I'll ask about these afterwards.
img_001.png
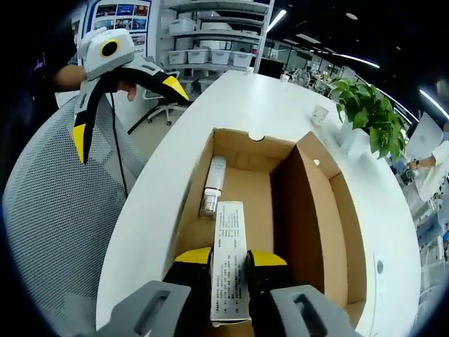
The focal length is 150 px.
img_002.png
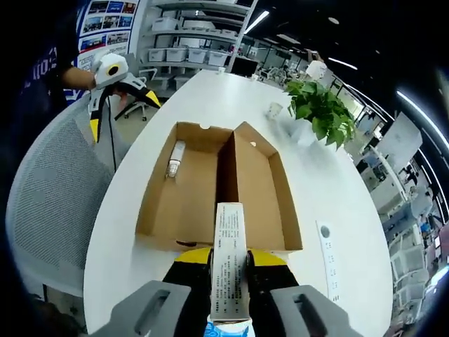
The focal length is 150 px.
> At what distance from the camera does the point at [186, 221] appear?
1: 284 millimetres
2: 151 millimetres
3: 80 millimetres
1
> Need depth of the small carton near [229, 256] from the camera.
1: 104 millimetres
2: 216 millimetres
1
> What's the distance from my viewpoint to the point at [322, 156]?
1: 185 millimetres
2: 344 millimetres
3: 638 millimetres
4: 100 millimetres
3
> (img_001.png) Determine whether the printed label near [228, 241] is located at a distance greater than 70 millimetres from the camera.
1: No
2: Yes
2
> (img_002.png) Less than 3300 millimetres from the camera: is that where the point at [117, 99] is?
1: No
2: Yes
2
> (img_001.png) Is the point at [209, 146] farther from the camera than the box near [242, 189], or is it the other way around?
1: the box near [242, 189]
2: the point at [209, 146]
1
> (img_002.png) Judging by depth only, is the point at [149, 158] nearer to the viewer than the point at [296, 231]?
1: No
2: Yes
1
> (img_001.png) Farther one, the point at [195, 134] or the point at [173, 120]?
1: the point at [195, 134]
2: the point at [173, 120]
2
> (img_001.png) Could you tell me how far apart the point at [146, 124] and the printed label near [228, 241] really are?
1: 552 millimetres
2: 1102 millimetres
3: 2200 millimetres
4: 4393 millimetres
3
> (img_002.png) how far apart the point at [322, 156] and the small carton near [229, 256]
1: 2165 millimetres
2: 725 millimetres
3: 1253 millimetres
2
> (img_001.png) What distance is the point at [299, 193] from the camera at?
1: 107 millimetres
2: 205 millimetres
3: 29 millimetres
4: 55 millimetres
2
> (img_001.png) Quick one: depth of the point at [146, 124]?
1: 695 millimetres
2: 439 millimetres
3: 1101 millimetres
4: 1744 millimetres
4
